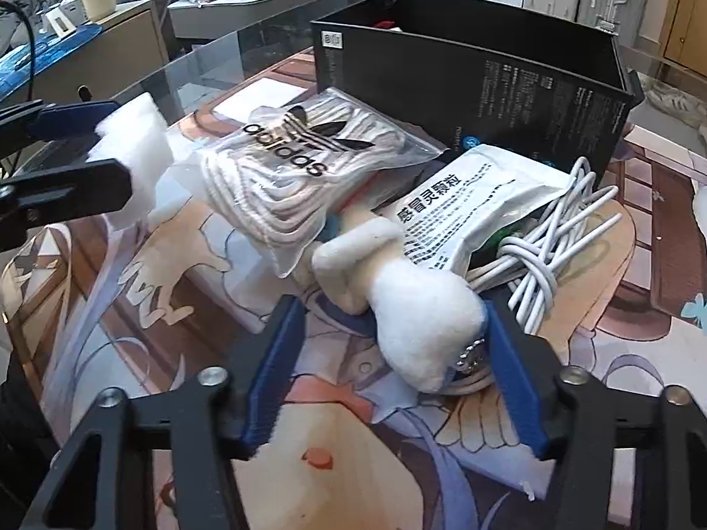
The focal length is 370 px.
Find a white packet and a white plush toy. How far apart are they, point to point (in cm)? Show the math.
White packet: pixel (491, 187), depth ~ 15.3 cm
White plush toy: pixel (427, 311), depth ~ 10.5 cm
Gap in the image plane ~ 5.0 cm
Depth gap = 15.3 - 10.5 = 4.8 cm
Total distance = sqrt(gap in the image plane**2 + depth gap**2) = sqrt(5.0**2 + 4.8**2) = 6.9 cm
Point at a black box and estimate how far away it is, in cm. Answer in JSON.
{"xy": [471, 70], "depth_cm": 16.9}
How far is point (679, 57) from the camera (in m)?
1.69
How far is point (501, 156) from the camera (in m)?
0.17
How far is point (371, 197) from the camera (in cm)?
15.5
